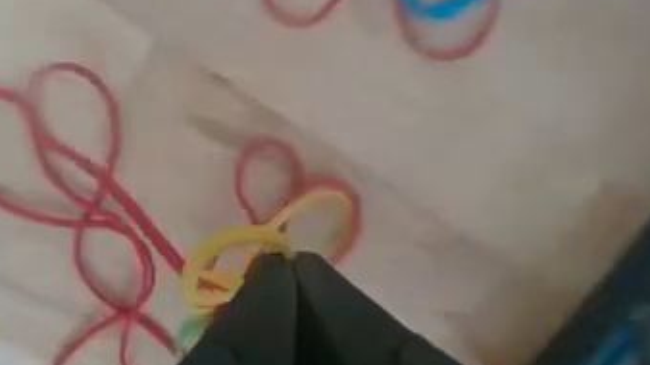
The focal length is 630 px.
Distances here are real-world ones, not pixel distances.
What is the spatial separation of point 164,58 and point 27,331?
0.353 feet

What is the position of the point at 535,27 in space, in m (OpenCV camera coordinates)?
(0.071, -0.053, 0.226)

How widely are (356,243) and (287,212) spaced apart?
0.031 metres

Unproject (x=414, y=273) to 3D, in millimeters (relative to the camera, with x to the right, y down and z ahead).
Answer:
(33, 35, 251)

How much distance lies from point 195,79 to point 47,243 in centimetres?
7.4

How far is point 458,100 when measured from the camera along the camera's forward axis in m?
0.227

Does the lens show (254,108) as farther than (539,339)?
No

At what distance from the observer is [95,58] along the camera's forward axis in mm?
178

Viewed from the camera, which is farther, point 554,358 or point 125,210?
point 554,358

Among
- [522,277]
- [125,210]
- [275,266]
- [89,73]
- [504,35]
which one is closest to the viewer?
[275,266]

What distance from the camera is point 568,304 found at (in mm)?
285

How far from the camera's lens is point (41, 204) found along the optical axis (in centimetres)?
19.0

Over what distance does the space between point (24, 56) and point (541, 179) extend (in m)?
0.192

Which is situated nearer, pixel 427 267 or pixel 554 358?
pixel 427 267

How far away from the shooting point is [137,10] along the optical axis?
0.177 m

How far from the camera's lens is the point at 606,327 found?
273 mm

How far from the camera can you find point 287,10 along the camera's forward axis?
0.193 m

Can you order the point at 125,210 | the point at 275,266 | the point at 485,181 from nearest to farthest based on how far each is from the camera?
the point at 275,266 → the point at 125,210 → the point at 485,181

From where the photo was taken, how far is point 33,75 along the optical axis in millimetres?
174

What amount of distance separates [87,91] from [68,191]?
34mm

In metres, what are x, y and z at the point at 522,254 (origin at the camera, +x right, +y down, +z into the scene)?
(0.077, 0.029, 0.266)

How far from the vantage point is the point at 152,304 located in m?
0.218

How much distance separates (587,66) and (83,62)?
0.578 ft
